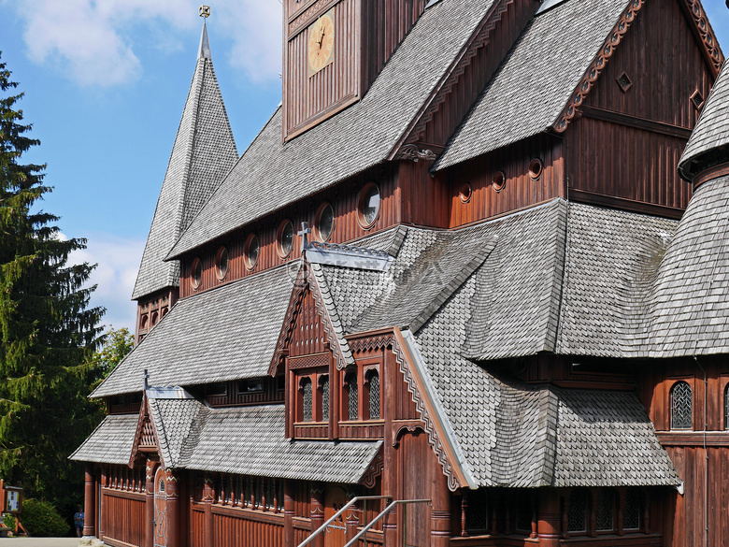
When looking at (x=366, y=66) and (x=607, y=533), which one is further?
(x=366, y=66)

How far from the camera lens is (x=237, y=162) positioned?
116 feet

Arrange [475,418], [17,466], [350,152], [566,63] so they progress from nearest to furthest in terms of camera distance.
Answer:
[475,418]
[566,63]
[350,152]
[17,466]

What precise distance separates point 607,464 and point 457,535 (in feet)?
9.11

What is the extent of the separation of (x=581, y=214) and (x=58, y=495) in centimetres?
2974

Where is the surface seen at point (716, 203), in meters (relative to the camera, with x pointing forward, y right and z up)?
(17.78, 6.41, 1.28)

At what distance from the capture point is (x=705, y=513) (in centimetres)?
1630

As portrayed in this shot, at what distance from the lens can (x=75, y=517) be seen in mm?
40781

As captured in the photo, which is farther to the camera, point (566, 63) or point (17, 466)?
point (17, 466)

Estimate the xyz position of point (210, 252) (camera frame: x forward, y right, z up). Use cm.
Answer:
(3222, -507, 68)

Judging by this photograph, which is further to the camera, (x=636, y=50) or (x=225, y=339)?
(x=225, y=339)

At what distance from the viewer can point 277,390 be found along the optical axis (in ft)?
77.5

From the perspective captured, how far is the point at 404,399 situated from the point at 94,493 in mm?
20051

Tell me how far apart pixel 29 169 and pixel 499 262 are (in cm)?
3056

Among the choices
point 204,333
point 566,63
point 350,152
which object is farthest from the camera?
point 204,333

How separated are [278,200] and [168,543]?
9.59 metres

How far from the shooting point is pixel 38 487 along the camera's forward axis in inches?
1565

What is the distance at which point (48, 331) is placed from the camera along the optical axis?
42969 millimetres

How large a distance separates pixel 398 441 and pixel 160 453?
32.7ft

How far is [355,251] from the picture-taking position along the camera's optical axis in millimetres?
20359

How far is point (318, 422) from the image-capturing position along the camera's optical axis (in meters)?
20.1

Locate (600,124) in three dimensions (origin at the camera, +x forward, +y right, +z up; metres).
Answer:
(20.20, 4.88, 3.07)

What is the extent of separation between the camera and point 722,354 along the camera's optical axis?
16.0 metres
